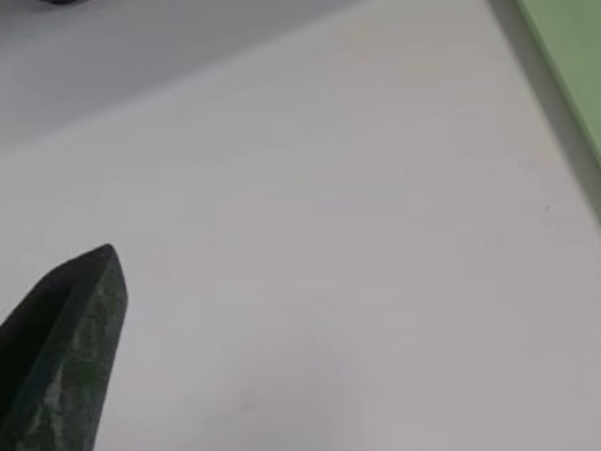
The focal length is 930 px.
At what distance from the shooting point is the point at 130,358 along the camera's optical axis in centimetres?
33.1

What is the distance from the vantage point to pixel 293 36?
14.32 inches

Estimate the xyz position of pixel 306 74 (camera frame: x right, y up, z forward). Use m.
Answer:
(0.003, 0.056, 0.357)

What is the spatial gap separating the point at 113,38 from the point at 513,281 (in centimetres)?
18.3

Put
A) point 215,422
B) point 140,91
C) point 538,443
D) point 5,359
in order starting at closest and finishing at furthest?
point 5,359 < point 538,443 < point 215,422 < point 140,91

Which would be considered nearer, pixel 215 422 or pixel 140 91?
pixel 215 422

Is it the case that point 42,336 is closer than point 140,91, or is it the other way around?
point 42,336

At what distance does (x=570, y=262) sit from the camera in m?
0.311

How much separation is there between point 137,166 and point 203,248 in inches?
1.69

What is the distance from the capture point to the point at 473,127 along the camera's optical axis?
1.100 feet

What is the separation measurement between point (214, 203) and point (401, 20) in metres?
0.099

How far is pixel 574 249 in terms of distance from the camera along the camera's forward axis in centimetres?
31.2

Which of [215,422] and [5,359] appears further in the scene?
[215,422]

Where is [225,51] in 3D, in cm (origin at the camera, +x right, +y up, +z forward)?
(-2.7, 6.6, 36.7)

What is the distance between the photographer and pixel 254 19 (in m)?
0.370

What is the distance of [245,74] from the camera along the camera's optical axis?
36.2 centimetres

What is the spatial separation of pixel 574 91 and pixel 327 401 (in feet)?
0.453

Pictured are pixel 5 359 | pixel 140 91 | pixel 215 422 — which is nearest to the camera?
pixel 5 359

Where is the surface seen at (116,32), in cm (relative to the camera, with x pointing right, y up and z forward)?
(-7.0, 7.4, 38.0)

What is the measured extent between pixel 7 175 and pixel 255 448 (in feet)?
0.473

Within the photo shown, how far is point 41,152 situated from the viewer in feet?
1.206

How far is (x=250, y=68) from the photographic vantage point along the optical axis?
36.2 cm

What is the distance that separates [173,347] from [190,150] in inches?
2.95
